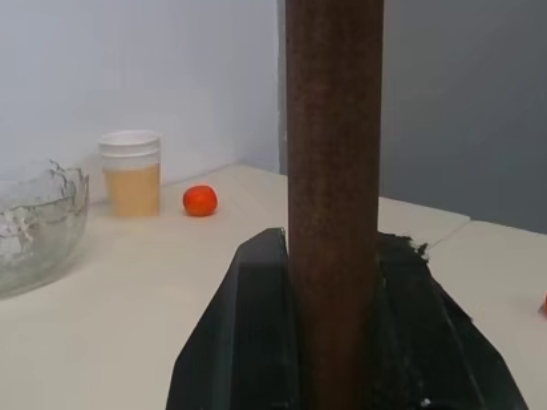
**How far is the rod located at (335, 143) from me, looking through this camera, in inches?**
2.5 in

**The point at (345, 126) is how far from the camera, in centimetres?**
6.3 cm

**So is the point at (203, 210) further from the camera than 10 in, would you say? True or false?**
True

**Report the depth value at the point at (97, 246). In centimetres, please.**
54.4 cm

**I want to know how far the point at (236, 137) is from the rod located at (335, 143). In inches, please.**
30.5 in

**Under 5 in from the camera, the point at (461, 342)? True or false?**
True

